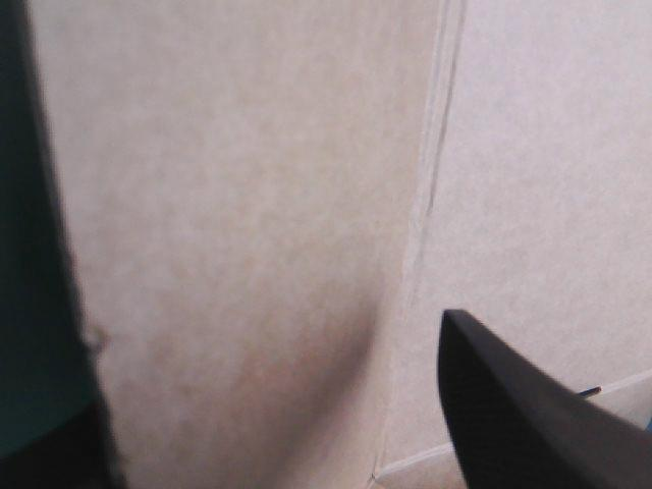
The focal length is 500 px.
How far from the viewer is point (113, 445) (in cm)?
6.9

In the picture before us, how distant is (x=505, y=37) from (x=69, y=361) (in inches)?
5.52

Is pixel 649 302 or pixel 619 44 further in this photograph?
pixel 649 302

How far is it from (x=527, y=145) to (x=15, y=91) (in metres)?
0.14

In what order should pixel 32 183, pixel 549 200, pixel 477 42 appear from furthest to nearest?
pixel 549 200 → pixel 477 42 → pixel 32 183

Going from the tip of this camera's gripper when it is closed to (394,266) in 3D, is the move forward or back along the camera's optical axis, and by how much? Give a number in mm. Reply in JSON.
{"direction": "forward", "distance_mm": 29}

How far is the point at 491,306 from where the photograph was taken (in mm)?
183

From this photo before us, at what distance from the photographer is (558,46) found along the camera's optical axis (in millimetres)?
148

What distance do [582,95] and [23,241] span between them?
16.0 cm

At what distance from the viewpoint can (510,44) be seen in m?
0.14

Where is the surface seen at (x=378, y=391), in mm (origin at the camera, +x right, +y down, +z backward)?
(18, 56, -165)

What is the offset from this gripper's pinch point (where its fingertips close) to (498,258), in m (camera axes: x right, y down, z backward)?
(0.059, -0.018, -0.054)

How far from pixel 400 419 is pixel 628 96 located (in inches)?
5.39

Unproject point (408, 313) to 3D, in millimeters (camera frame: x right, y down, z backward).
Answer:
(28, 31, -167)

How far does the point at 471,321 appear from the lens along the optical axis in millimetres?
109

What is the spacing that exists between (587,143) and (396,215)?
0.253 ft

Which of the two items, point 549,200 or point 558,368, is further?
point 558,368

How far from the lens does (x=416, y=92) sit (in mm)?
131

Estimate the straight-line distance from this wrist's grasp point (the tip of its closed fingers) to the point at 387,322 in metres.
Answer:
0.04

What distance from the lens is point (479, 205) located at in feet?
0.53

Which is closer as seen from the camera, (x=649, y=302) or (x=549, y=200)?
(x=549, y=200)

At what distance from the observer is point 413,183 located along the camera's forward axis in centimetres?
14.5

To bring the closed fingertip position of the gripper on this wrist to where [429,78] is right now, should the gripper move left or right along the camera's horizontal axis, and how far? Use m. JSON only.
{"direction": "right", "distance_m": 0.027}

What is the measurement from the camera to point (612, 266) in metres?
0.20

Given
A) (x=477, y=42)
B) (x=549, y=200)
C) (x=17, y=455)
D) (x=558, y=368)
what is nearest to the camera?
(x=17, y=455)

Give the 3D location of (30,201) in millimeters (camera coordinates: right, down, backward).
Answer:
(-60, -4, -105)
